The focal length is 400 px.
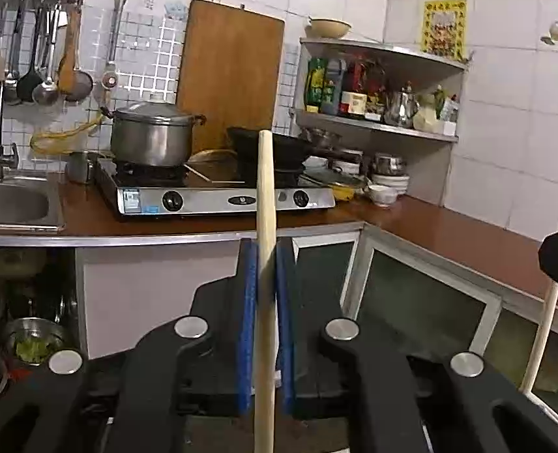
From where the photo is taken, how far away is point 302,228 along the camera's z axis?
118.7cm

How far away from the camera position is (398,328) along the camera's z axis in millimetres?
1272

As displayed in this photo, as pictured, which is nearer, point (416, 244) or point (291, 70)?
point (416, 244)

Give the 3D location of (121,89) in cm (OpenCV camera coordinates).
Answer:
(-55.7, -46.7, 128.0)

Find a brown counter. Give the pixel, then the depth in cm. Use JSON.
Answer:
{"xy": [461, 226], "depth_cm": 143.4}

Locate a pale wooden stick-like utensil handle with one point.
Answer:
(264, 324)

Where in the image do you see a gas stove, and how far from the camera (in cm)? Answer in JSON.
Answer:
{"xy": [220, 193], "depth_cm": 109.1}

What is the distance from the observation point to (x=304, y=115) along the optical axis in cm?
173.1

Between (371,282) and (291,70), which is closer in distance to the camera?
(371,282)

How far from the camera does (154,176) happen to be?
108.2 cm

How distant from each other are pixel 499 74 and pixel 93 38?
1.576m

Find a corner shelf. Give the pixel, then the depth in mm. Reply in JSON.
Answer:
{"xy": [383, 122], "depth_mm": 1595}

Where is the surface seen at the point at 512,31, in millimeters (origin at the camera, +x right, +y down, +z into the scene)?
(978, -747, 1306)

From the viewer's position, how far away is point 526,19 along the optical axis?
1.242 m

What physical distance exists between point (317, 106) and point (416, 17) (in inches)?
27.84

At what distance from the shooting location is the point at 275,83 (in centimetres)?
159.8

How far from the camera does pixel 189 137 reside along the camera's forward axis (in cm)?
112.3

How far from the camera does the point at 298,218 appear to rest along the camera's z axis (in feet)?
4.054

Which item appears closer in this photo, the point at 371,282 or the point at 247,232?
the point at 247,232

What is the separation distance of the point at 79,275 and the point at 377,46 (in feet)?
4.363

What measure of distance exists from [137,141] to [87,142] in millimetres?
360
